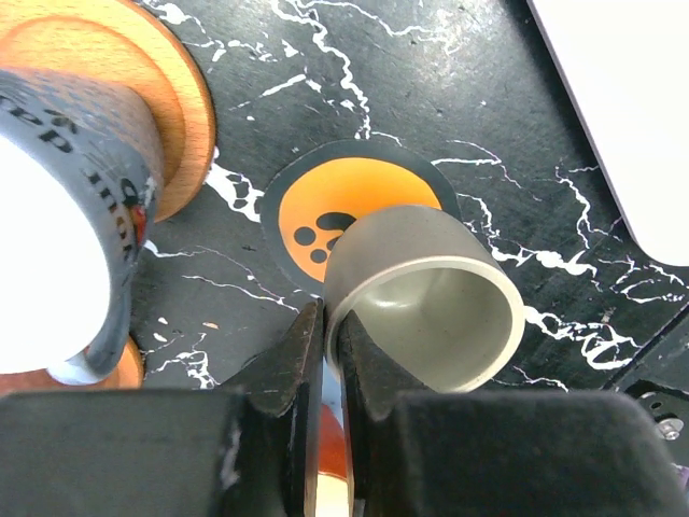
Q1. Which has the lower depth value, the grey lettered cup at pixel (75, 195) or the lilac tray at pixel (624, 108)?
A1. The grey lettered cup.

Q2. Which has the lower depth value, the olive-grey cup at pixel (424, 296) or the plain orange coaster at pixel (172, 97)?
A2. The plain orange coaster.

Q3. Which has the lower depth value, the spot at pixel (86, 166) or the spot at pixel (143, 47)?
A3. The spot at pixel (86, 166).

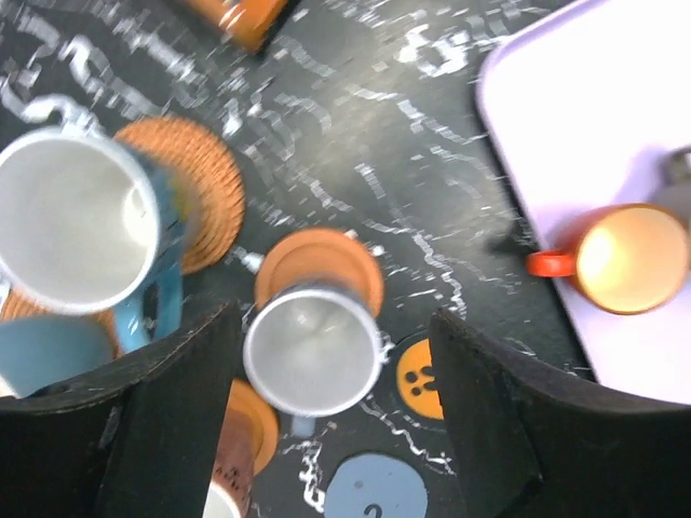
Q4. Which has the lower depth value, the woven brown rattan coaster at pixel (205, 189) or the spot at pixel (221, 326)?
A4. The spot at pixel (221, 326).

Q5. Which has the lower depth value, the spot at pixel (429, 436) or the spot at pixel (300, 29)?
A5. The spot at pixel (300, 29).

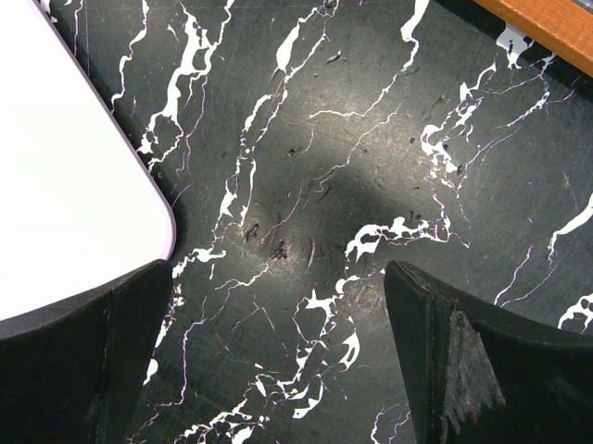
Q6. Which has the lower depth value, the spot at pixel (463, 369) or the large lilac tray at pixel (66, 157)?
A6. The spot at pixel (463, 369).

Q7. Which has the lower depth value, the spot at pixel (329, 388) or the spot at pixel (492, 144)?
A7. The spot at pixel (492, 144).

